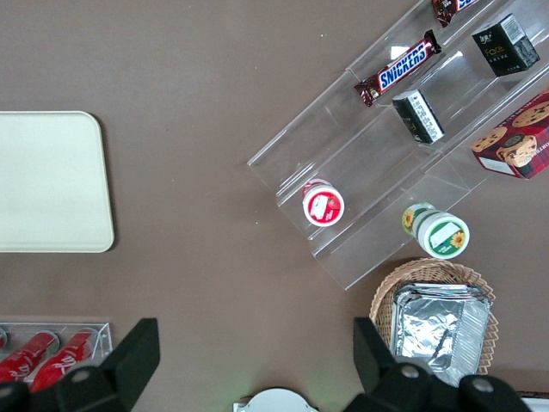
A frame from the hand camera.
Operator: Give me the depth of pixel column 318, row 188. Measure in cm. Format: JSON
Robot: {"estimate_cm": 41.2}
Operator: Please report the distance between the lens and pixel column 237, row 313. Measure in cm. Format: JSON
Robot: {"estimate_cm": 68.3}
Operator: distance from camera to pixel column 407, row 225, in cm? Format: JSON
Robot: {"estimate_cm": 44.3}
